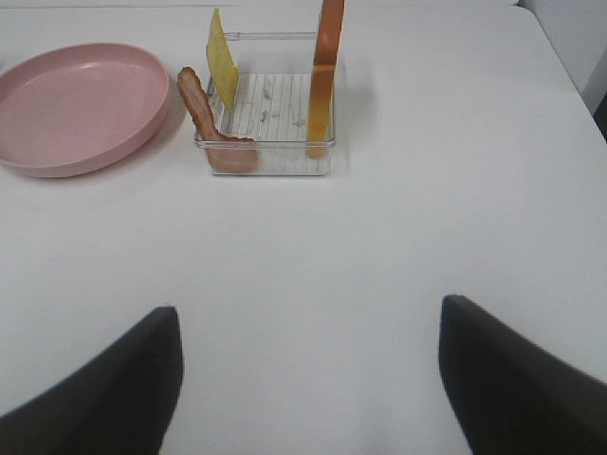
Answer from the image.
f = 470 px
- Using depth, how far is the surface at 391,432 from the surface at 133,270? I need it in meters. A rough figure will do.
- 0.24 meters.
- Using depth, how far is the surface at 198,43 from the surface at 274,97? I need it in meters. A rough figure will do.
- 0.15 meters.
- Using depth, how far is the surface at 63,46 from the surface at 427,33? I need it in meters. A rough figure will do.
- 0.47 meters.
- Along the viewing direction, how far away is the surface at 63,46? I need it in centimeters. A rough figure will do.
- 62 centimeters.
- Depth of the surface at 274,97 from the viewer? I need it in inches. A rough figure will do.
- 22 inches.
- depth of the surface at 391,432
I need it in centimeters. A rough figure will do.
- 32 centimeters.
